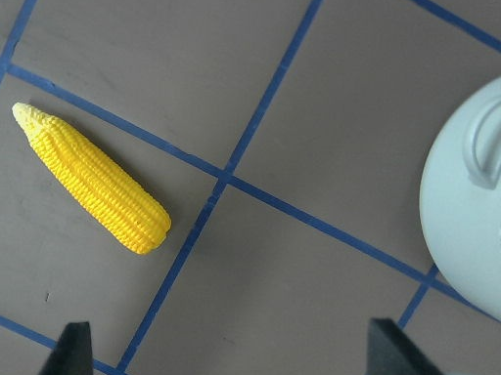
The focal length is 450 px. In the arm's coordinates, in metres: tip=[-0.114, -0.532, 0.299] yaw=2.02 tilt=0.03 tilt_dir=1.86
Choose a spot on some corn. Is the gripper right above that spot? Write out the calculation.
Corn: pixel (113, 196)
Spot straight below the gripper: (193, 193)
Error right in the image: about -0.073 m
Error up in the image: about 0.007 m
Image right, in the arm's axes = (cos(yaw), sin(yaw)) = (cos(2.02), sin(2.02)) = (-0.434, 0.901)
Image up, in the arm's axes = (-sin(yaw), cos(yaw)) = (-0.901, -0.434)
Move = error right * image right + error up * image up = -0.073 * (-0.434, 0.901) + 0.007 * (-0.901, -0.434) = (0.025, -0.069) m
New position = tip + move = (-0.114, -0.532) + (0.025, -0.069) = (-0.089, -0.601) m
Length of the move = sqrt(0.025^2 + (-0.069)^2) = 0.073 m
Lined up (within 0.02 m)? 0.073 >= 0.02, so no
